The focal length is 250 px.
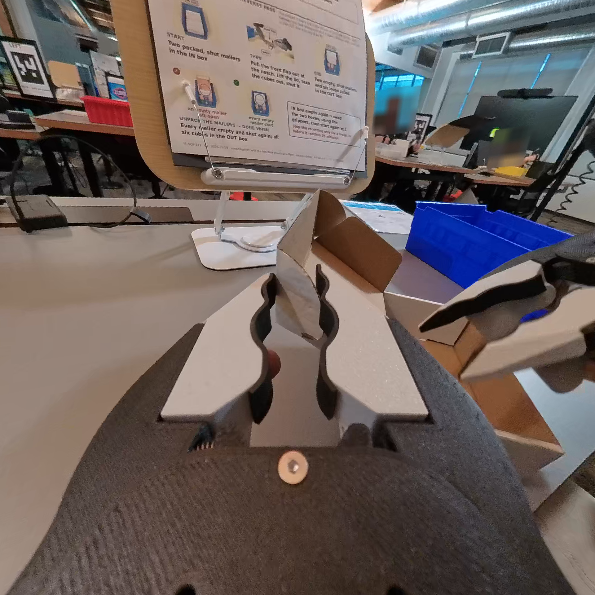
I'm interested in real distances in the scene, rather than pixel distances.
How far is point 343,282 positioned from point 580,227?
611.1cm

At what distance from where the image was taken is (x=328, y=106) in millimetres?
350

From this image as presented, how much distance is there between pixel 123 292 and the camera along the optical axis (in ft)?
1.017

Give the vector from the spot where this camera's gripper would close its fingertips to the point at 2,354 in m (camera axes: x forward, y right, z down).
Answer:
(0.067, -0.259, 0.064)

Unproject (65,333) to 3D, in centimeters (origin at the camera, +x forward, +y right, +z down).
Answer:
(24.8, -23.0, 3.6)

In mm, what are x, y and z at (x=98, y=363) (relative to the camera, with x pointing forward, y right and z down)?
(226, -180, 60)

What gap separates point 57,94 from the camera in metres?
2.566

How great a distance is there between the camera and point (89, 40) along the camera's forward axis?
2.900 metres

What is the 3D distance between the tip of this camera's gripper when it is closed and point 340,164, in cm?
29.6

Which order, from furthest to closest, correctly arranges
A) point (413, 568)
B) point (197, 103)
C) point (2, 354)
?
point (197, 103), point (2, 354), point (413, 568)

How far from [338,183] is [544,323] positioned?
0.298 metres

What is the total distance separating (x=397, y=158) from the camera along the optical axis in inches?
94.11

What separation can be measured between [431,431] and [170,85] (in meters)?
0.369

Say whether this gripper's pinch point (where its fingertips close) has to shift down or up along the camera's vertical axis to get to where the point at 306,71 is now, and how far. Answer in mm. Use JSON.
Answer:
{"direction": "up", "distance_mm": 283}

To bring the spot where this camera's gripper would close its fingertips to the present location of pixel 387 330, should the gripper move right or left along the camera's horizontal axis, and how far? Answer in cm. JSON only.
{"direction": "right", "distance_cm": 3.3}

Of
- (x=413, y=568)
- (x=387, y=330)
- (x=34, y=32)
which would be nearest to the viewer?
(x=413, y=568)

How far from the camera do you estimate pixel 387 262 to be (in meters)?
0.268

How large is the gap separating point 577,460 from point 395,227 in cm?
58.9

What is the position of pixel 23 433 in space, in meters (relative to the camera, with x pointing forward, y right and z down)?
(0.173, -0.190, 0.094)

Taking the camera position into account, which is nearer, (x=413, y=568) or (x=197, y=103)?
(x=413, y=568)

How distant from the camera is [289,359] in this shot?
0.853ft

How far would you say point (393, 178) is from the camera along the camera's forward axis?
8.811 ft

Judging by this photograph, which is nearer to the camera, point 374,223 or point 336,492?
point 336,492

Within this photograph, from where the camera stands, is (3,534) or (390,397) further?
(3,534)

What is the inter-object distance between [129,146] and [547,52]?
7878 millimetres

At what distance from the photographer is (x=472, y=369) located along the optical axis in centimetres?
16.1

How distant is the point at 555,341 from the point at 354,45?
44.5cm
